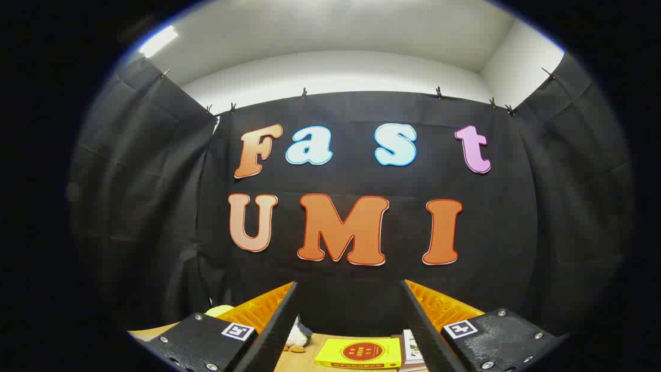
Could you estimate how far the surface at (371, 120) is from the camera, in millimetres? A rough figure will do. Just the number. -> 868
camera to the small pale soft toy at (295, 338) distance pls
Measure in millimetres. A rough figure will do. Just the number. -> 434
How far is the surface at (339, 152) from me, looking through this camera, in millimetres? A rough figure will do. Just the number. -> 851
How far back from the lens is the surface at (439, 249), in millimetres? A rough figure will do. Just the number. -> 625
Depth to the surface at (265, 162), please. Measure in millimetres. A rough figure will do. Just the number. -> 941
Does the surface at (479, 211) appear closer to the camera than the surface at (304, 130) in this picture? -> Yes.
